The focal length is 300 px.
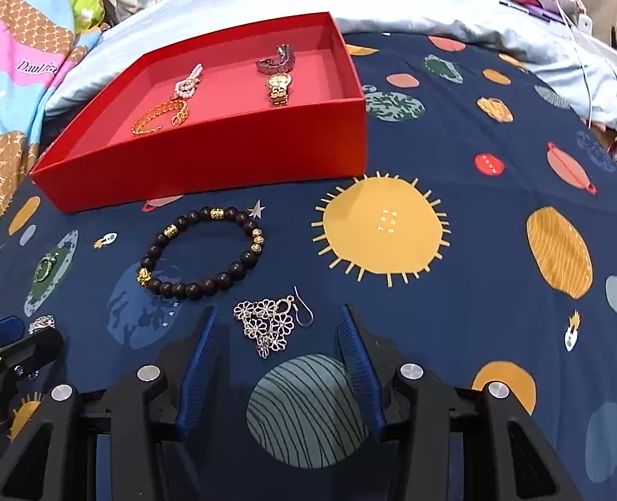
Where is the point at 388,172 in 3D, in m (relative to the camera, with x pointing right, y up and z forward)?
(0.048, 0.045, 0.172)

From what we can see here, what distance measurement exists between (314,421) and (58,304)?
0.173m

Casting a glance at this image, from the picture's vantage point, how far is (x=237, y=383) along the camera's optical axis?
118 mm

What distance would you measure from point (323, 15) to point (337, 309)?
31.7 centimetres

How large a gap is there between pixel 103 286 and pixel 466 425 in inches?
7.46

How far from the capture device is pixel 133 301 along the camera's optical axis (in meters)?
0.145

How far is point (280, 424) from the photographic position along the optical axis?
0.106m

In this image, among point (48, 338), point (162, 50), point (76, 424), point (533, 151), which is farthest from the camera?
point (162, 50)

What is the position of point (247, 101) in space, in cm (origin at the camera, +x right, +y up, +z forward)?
(-5.3, 13.4, 24.7)

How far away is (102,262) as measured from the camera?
163 mm

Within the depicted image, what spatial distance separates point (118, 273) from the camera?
15.6 centimetres

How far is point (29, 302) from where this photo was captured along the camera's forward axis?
150 millimetres

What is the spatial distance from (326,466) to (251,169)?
0.151 metres

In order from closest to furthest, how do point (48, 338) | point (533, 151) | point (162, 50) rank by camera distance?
point (48, 338)
point (533, 151)
point (162, 50)

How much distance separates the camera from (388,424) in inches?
2.58

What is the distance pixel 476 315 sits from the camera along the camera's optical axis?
0.119m

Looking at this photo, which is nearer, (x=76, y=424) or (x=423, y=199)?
(x=76, y=424)

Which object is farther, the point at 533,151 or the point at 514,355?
the point at 533,151

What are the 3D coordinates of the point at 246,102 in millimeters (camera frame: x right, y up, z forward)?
(-53, 132, 246)

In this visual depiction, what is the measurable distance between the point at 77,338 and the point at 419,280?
0.186 meters

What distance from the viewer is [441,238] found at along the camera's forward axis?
0.143m

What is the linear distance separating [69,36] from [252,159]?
29.63 inches

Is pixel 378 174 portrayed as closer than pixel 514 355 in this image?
No
